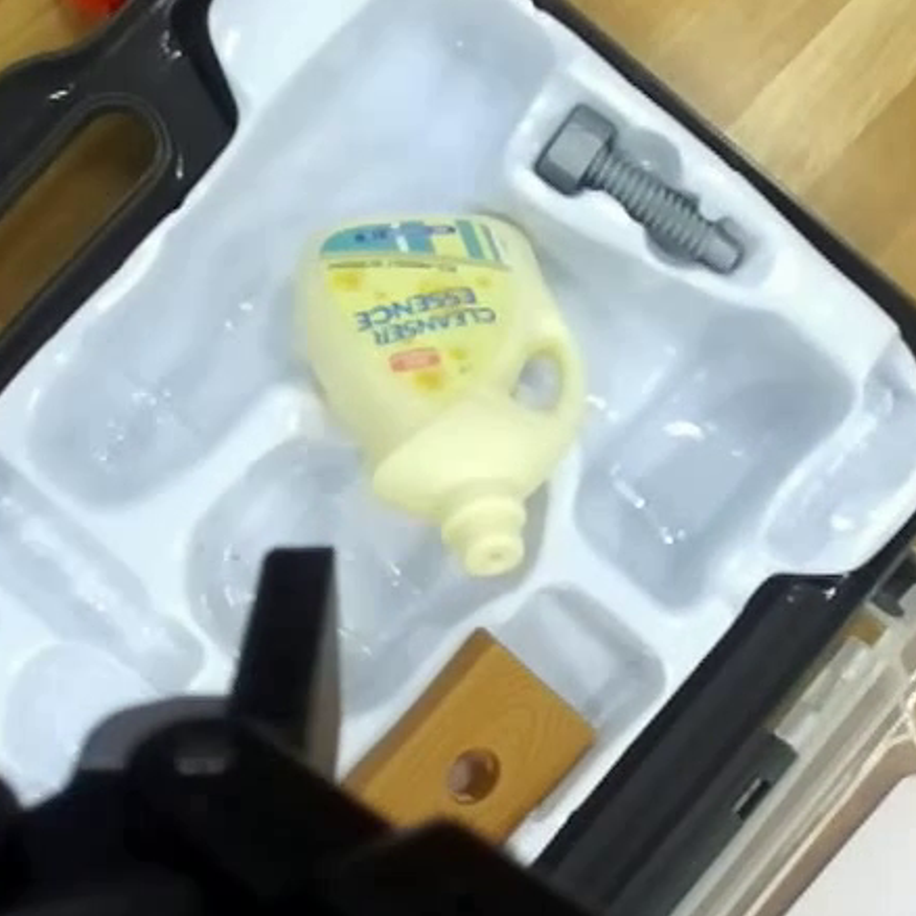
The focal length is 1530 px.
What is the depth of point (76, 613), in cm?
35.1
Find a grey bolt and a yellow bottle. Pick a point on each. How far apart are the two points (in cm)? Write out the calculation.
Grey bolt: pixel (638, 193), depth: about 36.9 cm
Yellow bottle: pixel (444, 377), depth: about 32.6 cm
Gap across the image: about 6.5 cm
Depth gap = 36.9 - 32.6 = 4.3 cm
Distance = sqrt(gap across the image^2 + depth gap^2) = sqrt(6.5^2 + 4.3^2) = 7.8 cm
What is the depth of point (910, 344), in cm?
37.8
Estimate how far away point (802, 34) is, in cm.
42.8
